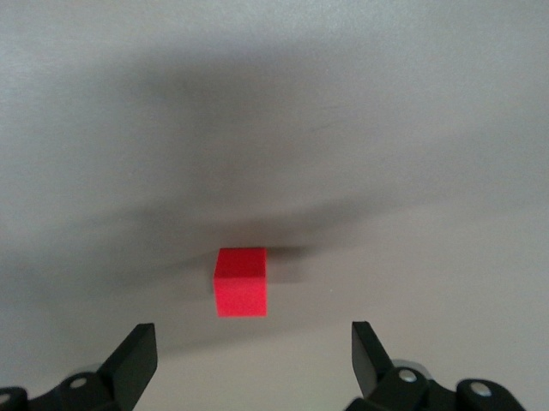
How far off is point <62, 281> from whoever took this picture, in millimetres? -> The depth is 260 millimetres.
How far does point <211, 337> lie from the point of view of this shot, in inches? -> 11.6 inches or so.
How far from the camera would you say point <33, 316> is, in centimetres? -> That's 27.7 centimetres.
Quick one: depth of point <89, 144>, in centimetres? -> That's 20.9 centimetres.
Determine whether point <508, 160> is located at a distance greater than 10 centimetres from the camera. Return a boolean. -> true
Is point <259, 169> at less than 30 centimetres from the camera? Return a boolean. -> true
